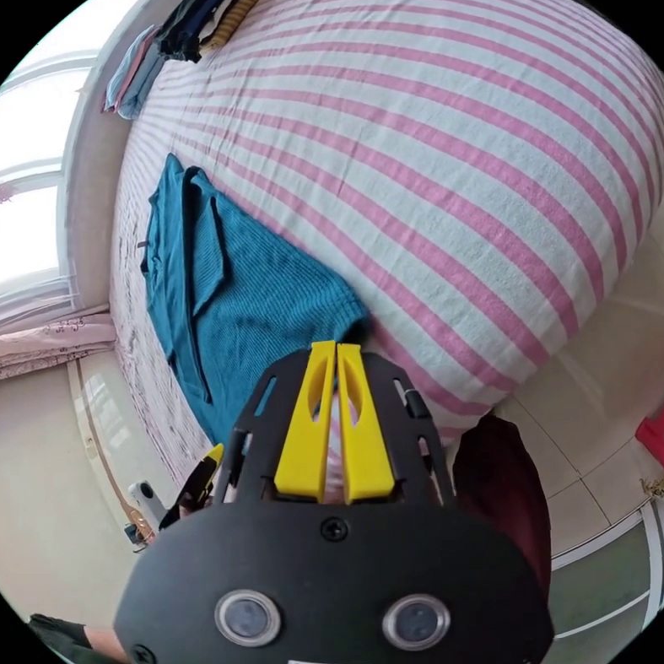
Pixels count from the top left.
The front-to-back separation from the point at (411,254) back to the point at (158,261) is 33.4 cm.
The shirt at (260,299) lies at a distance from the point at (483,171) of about 24.5 cm.
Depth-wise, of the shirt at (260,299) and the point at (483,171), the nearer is the point at (483,171).
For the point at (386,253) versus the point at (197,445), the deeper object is the point at (197,445).
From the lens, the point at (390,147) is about 14.6 cm away.
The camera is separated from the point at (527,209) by 9.9 cm.
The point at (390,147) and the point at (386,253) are 8.5 cm apart.
